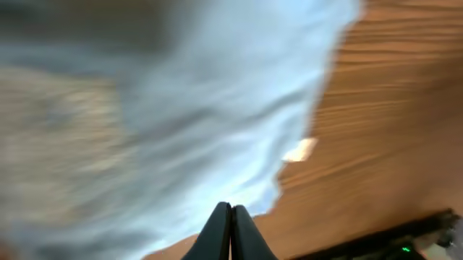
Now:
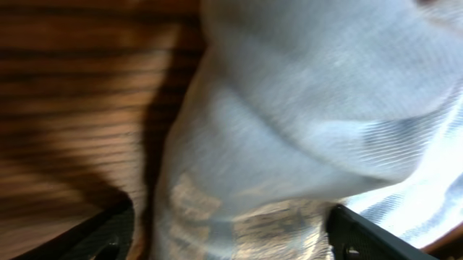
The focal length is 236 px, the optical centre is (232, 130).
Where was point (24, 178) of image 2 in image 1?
out of view
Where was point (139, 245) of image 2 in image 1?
on the gripper
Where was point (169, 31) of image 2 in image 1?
out of view
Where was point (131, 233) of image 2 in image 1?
on the gripper
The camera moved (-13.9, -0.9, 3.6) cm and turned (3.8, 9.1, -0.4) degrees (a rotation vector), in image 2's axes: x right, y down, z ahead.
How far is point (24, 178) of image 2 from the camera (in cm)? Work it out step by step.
Match in image 1: out of view, so can't triangulate
Estimated depth ≈ 7.3 cm
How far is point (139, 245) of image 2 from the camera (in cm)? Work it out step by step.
Match in image 1: it moves with the camera, so can't triangulate
Estimated depth ≈ 8.3 cm
